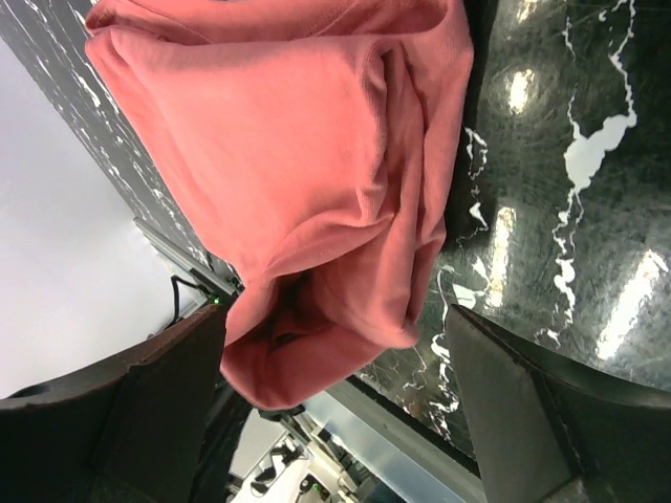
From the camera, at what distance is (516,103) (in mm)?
128

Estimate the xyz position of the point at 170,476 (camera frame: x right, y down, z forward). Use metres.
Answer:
(-0.041, 0.053, 0.098)

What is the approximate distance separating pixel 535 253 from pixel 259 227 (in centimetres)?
16.7

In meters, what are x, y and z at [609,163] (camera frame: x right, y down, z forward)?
(0.080, -0.027, 0.121)

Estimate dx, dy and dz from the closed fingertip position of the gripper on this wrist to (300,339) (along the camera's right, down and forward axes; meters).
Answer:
(-0.020, 0.027, 0.081)

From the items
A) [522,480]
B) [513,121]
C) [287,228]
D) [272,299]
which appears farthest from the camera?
[287,228]

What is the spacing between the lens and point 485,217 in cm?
16.9

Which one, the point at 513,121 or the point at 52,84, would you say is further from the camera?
the point at 52,84

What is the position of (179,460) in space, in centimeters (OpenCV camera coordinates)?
(-4.1, 5.2, 10.4)

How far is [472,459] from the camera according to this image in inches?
15.83

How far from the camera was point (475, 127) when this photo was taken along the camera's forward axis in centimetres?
14.4

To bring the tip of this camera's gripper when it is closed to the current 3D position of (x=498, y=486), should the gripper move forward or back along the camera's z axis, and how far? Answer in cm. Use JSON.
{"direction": "back", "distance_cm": 4.8}

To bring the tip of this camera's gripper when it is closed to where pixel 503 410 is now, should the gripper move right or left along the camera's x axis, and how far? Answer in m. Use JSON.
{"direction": "right", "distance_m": 0.041}

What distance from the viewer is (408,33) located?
5.32 inches

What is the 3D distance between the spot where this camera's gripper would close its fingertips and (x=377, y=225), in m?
0.043

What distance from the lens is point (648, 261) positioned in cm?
13.3

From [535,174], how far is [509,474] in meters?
0.095

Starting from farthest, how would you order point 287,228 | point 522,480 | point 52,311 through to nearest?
point 52,311 > point 287,228 > point 522,480

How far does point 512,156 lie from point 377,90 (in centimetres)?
5.2

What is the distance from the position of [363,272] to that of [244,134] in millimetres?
88

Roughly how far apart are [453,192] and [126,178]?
1.892 feet

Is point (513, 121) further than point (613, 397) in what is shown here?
Yes

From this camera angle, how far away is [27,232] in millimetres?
693

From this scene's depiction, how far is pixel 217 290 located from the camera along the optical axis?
0.686m

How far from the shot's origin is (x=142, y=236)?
33.12 inches

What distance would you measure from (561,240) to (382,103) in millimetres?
83

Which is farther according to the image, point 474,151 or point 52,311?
point 52,311
